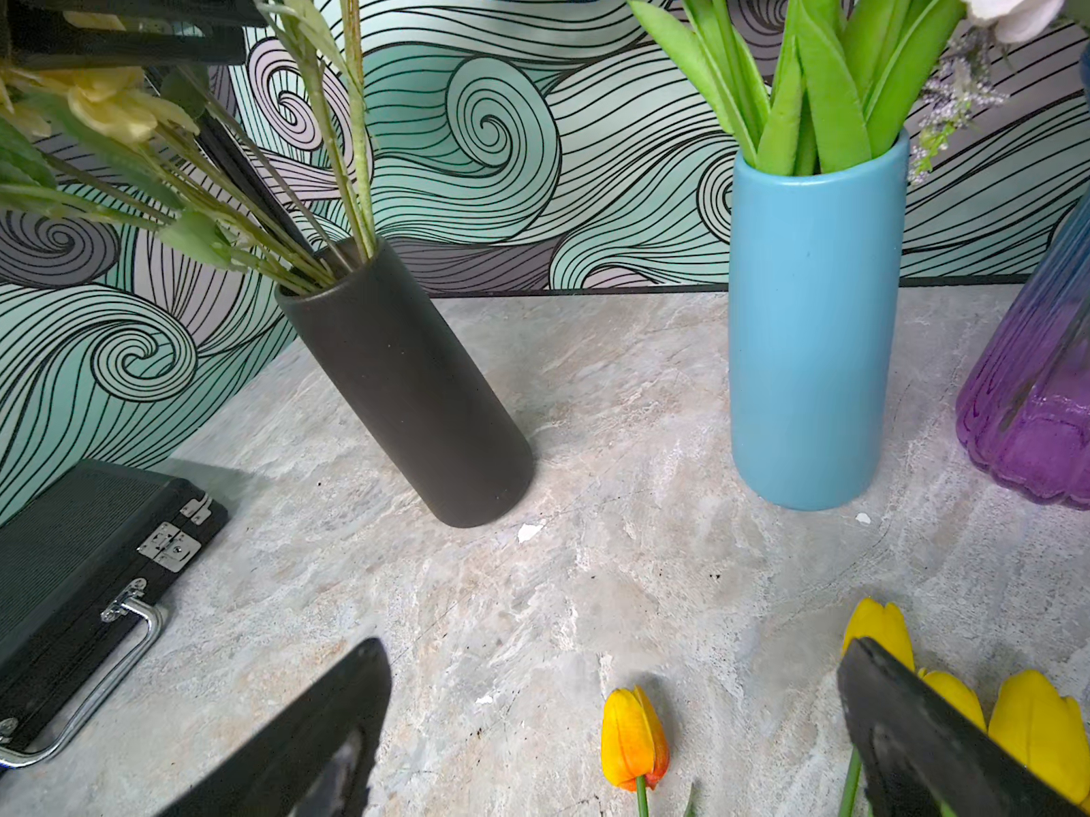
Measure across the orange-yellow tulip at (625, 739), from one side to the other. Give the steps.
Actual size ≈ 3.3 cm
Edge pixels: (602, 742), (663, 735)
Size in the image = √((663 - 602)² + (742 - 735)²) = 61 px
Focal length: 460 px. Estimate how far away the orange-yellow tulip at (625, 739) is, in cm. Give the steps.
Distance from the camera = focal length · actual size / size in the image = 460 · 3.3 / 61 = 24.9 cm
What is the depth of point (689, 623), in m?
0.299
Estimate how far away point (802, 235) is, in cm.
20.7
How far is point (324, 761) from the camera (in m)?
0.077
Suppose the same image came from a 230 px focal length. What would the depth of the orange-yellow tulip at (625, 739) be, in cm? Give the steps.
Distance from the camera = focal length · actual size / size in the image = 230 · 3.3 / 61 = 12.4 cm
